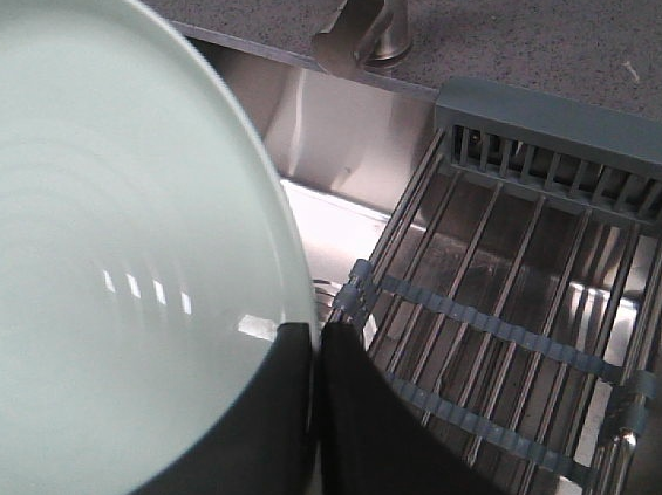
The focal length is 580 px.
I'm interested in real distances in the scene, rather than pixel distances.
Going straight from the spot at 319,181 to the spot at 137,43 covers 19.6 inches.
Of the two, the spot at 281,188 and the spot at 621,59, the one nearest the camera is the spot at 281,188.
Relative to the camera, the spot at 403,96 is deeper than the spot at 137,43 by 12.7 inches.
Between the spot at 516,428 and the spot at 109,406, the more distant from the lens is the spot at 516,428.
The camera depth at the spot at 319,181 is 25.5 inches.
